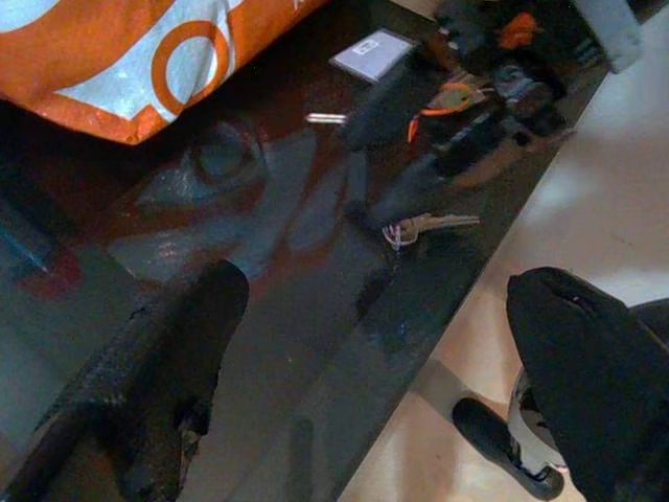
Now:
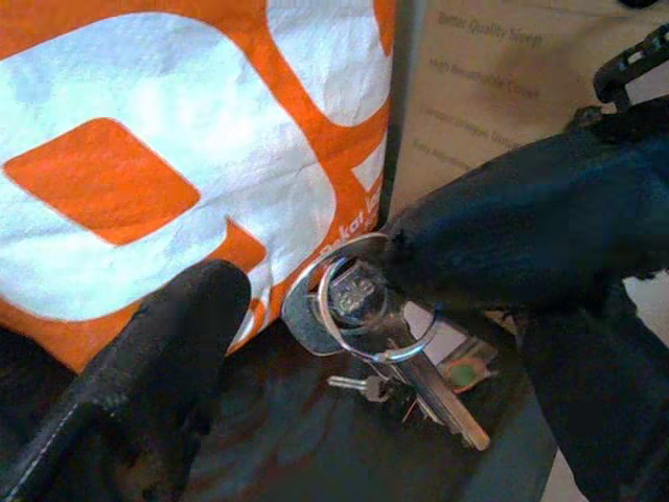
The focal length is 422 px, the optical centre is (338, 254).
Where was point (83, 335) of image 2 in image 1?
[8, 54]
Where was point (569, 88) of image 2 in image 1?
out of view
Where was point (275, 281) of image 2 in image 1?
[231, 5]
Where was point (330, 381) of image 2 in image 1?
[310, 118]
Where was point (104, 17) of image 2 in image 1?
out of view
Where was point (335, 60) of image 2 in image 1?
out of view
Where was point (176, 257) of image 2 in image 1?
out of view
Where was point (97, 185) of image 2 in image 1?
out of view
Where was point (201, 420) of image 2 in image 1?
on the gripper
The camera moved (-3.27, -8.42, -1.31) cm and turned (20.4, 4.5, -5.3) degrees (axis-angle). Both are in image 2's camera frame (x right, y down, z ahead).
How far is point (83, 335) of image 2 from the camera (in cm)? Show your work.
In image 1: (8, 54)
Lens distortion: small
Corrected for the turn = (8, 54) rotated by (-20.4, -4.5, 5.3) degrees = (4, 182)
Shift in y = 182 - 335 = -153 px
Pixels from centre = 182 - 254 = -72 px
Depth = (focal length * move down - pixels from centre * move ahead) / shift = (422 * (-8.42) - (-72) * (-1.31)) / (-153) = (-3553.24 - 94.32) / (-153) = -3647.56 / (-153) = 23.8 cm
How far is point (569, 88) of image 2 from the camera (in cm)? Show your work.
In image 1: out of view, so can't triangulate
Depth by eye: about 26.6 cm
